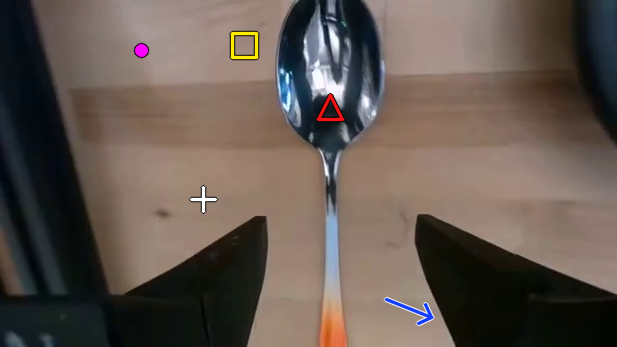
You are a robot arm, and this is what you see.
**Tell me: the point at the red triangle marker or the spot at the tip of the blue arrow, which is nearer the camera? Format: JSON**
{"value": "point at the red triangle marker"}

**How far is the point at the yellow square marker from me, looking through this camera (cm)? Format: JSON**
{"value_cm": 11.8}

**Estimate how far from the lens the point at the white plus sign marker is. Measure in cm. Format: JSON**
{"value_cm": 13.8}

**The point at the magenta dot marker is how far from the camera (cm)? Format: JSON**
{"value_cm": 12.1}

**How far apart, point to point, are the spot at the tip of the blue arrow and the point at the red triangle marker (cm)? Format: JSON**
{"value_cm": 11.2}

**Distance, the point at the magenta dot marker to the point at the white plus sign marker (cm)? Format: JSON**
{"value_cm": 6.4}

